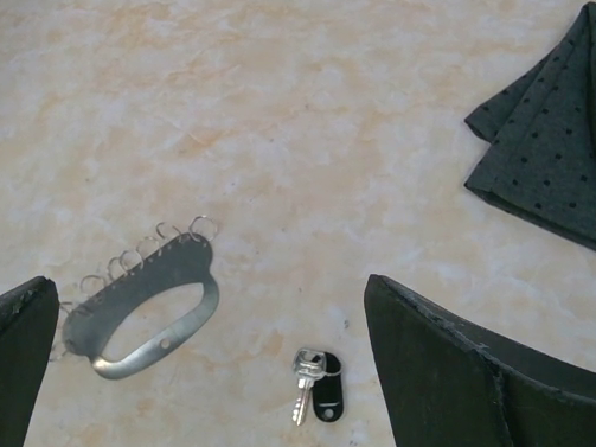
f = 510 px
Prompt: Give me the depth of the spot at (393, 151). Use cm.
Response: It's 45.1 cm away.

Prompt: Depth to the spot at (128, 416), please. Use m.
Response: Approximately 0.388 m.

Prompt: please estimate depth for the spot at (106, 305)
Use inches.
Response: It's 16.9 in away.

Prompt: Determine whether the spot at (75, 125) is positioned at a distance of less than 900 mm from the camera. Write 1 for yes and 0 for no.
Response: 1

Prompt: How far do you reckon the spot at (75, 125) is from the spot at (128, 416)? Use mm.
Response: Estimated: 308 mm.

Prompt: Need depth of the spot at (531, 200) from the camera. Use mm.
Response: Approximately 397 mm.

